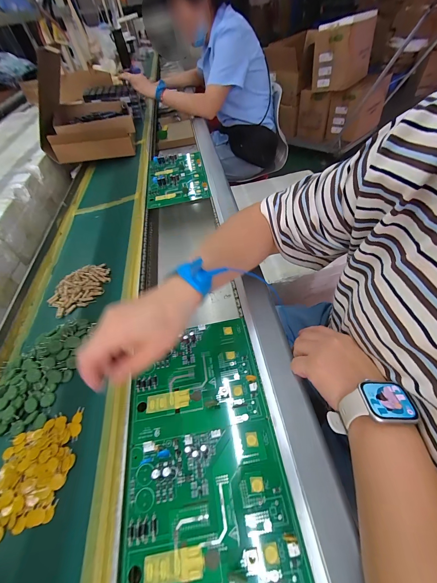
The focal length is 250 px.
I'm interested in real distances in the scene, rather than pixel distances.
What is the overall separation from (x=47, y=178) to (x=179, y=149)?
585 millimetres

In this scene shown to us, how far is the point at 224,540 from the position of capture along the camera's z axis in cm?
22.4

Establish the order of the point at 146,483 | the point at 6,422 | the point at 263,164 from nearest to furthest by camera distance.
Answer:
the point at 146,483, the point at 6,422, the point at 263,164

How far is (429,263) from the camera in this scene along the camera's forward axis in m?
0.204

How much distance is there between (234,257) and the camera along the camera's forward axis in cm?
34.9

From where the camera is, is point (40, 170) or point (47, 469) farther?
point (40, 170)

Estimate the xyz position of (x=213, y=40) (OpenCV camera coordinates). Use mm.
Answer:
(-17, -929, 921)

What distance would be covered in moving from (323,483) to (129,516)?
19.0cm

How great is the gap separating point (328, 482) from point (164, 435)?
0.174 metres

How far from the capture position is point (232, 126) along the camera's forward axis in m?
1.109

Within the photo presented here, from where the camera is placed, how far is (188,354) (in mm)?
344

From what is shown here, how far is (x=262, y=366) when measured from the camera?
1.055 ft

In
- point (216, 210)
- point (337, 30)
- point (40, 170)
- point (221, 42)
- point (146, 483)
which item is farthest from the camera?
point (337, 30)

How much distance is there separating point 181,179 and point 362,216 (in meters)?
0.529

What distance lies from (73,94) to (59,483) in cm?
159.6

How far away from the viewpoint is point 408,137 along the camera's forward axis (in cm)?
20.9

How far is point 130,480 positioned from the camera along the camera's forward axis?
0.261 meters

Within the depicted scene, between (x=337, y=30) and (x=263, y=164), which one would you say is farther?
(x=337, y=30)

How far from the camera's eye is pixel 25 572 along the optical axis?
22.4 cm

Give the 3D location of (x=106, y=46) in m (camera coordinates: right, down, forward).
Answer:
(-0.650, -1.423, 1.440)

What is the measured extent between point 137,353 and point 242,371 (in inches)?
5.78

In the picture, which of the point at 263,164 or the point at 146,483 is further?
the point at 263,164

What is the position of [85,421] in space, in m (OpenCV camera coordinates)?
(-0.158, 0.153, 0.294)
